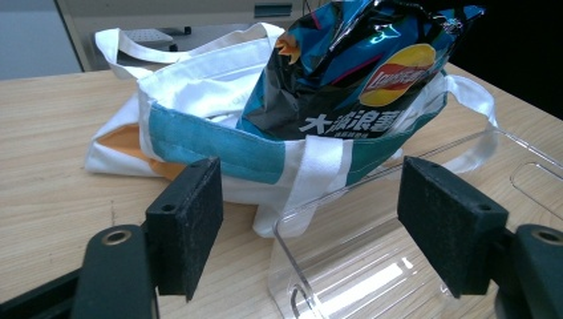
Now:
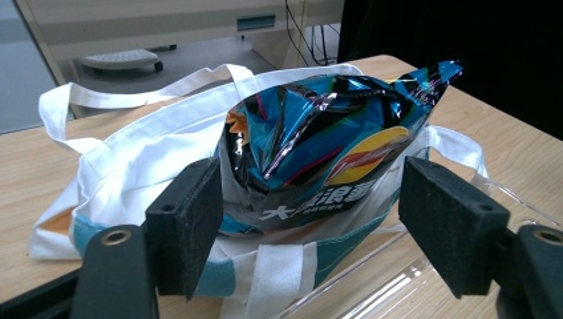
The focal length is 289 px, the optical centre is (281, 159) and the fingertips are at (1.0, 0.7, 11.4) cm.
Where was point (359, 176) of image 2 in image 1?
[387, 101]
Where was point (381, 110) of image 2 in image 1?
[417, 27]
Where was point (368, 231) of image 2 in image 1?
[394, 144]
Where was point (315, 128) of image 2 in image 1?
[363, 32]
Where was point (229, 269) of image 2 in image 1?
[280, 149]
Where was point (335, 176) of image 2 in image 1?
[370, 89]
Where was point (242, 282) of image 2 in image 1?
[290, 166]
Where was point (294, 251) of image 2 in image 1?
[336, 143]
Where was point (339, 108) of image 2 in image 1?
[385, 15]
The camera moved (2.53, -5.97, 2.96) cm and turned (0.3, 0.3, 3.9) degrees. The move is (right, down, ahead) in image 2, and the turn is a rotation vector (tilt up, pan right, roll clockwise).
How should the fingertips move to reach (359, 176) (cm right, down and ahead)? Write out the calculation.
In image 1: (387, 101)
Lens distortion: small
Corrected for the turn = (387, 101) rotated by (-0.3, -0.3, -3.9) degrees = (381, 96)
Disparity in y = 96 - 176 = -80 px
Pixels from centre = 96 - 159 = -63 px
Depth = (focal length * move down - pixels from centre * move ahead) / disparity = (289 * (-5.97) - (-63) * 2.96) / (-80) = (-1725.33 - (-186.48)) / (-80) = -1538.85 / (-80) = 19.2 cm
Right of the camera = (x - centre x) * depth / focal length = (359 - 281) * 19.2 / 289 = 5.2 cm
Down from the camera = (y - centre y) * depth / focal length = (176 - 159) * 19.2 / 289 = 1.1 cm
From the fingertips = (right, down, depth) - fingertips = (5.2, 1.1, 19.2) - (1.0, 0.7, 11.4) = (4.2, 0.4, 7.8) cm
Between the fingers? no
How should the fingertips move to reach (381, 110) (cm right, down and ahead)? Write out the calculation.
In image 1: (417, 27)
Lens distortion: small
Corrected for the turn = (417, 27) rotated by (-0.3, -0.3, -3.9) degrees = (406, 20)
Disparity in y = 20 - 110 = -90 px
Pixels from centre = 20 - 159 = -139 px
Depth = (focal length * move down - pixels from centre * move ahead) / disparity = (289 * (-5.97) - (-139) * 2.96) / (-90) = (-1725.33 - (-411.44)) / (-90) = -1313.89 / (-90) = 14.6 cm
Right of the camera = (x - centre x) * depth / focal length = (381 - 281) * 14.6 / 289 = 5.1 cm
Down from the camera = (y - centre y) * depth / focal length = (110 - 159) * 14.6 / 289 = -2.5 cm
From the fingertips = (right, down, depth) - fingertips = (5.1, -2.5, 14.6) - (1.0, 0.7, 11.4) = (4.1, -3.2, 3.2) cm
Between the fingers? no
